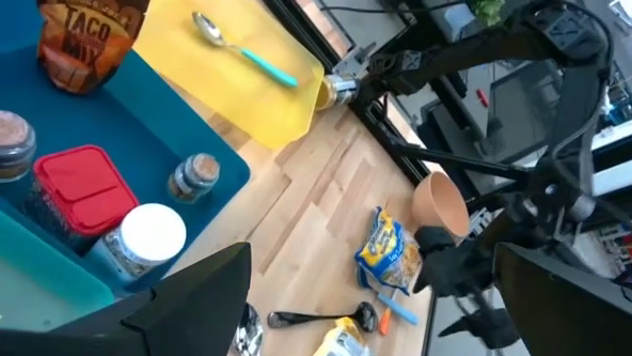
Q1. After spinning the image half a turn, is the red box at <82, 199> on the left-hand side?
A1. No

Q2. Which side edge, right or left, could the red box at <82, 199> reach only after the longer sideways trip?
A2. Right

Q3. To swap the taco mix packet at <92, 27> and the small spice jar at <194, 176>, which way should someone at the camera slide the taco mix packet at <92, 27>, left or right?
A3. Right

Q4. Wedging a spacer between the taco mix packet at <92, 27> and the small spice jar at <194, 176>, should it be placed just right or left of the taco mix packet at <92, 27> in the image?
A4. Right

